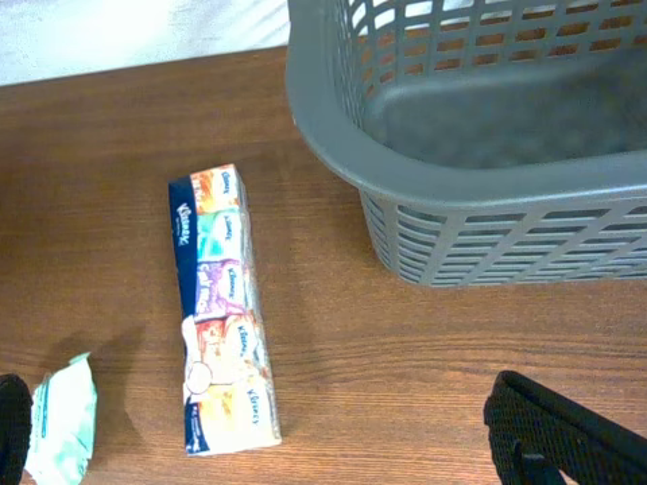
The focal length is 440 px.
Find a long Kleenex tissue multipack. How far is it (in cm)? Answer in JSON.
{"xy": [228, 391], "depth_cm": 35.9}
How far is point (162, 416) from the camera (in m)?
0.422
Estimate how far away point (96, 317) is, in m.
0.475
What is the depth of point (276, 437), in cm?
36.4
